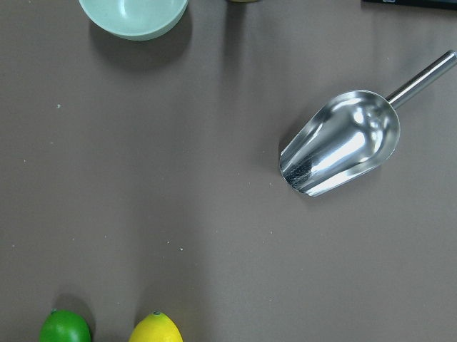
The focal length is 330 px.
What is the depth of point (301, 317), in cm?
42.6
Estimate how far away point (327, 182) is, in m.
0.410
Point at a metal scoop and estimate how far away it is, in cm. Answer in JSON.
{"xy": [351, 135], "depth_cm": 40.4}
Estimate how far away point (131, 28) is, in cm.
42.2
